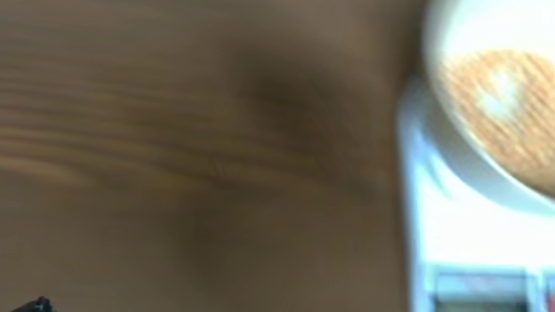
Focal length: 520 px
From the surface at (68, 62) to the surface at (297, 22) it is 164 mm.
In camera coordinates, the surface at (29, 213) has a depth of 321 mm.
In the comparison between the surface at (430, 298) and the surface at (68, 62), the closer to the camera is the surface at (430, 298).
